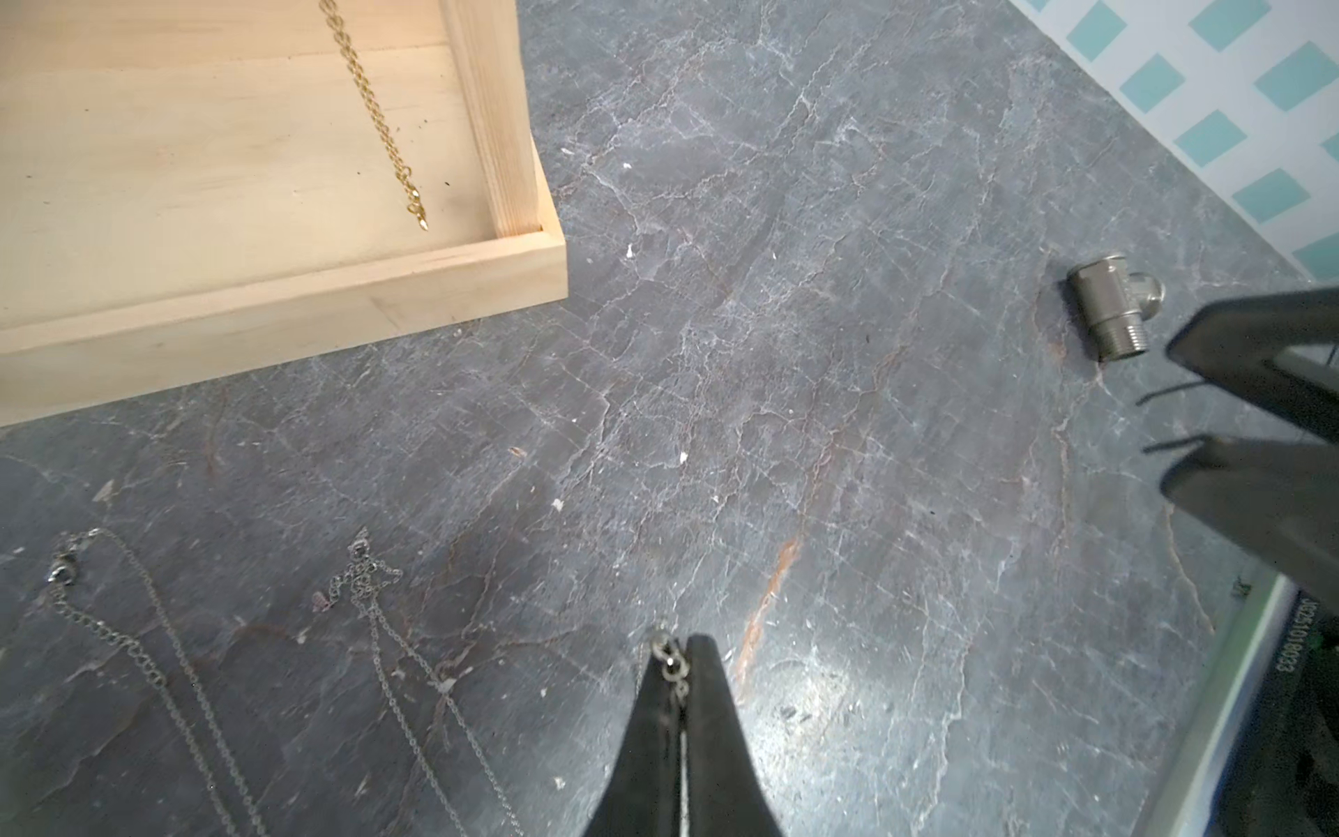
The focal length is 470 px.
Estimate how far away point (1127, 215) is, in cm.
30.2
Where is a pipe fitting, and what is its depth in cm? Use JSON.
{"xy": [1109, 310], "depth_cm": 24.9}
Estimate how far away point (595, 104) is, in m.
0.244
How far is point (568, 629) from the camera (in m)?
0.167
